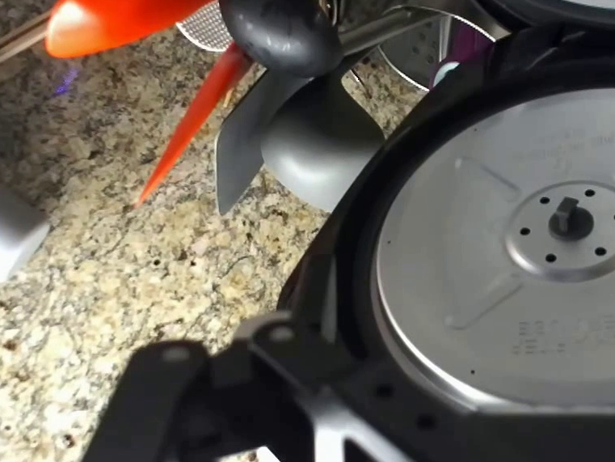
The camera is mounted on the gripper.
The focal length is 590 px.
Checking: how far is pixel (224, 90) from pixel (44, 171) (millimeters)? 195
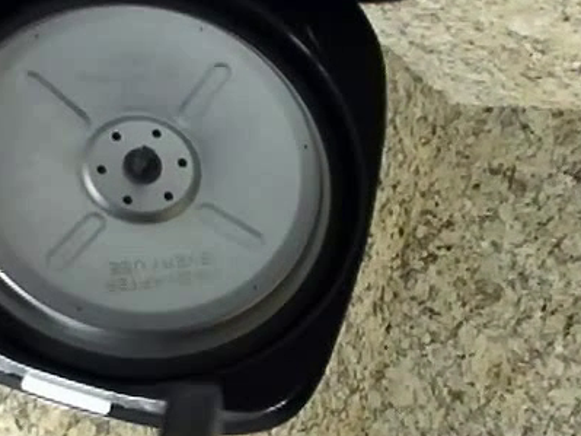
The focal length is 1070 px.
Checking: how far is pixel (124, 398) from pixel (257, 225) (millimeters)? 112
